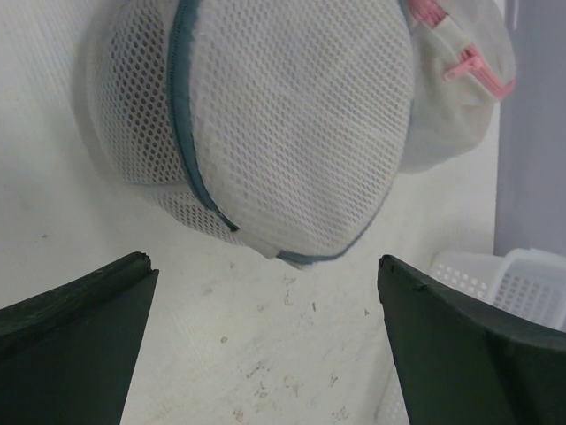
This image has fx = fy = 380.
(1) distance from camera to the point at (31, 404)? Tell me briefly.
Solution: Seen from the camera, the point at (31, 404) lies at a depth of 0.075 m.
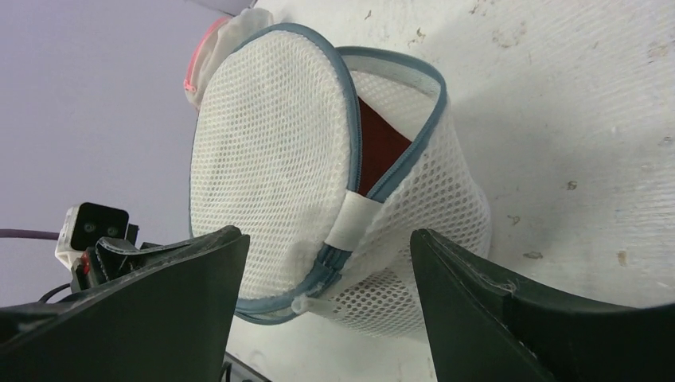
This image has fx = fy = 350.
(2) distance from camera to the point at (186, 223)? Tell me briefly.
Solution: Seen from the camera, the point at (186, 223) lies at a depth of 0.702 m.
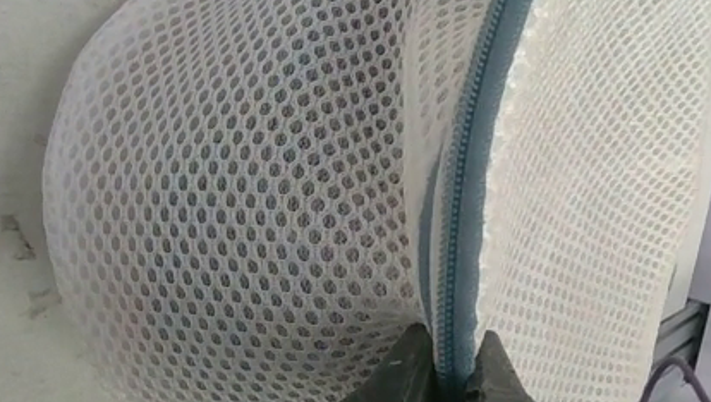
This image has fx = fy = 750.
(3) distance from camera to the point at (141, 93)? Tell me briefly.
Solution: Seen from the camera, the point at (141, 93) lies at a depth of 0.172 m.
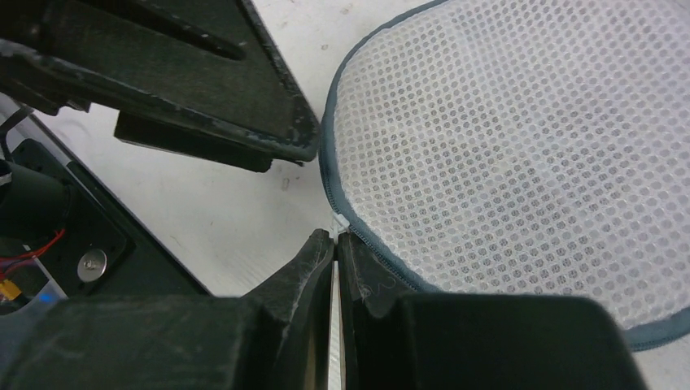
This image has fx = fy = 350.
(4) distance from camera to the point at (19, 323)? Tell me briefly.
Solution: Seen from the camera, the point at (19, 323) lies at a depth of 0.315 m.
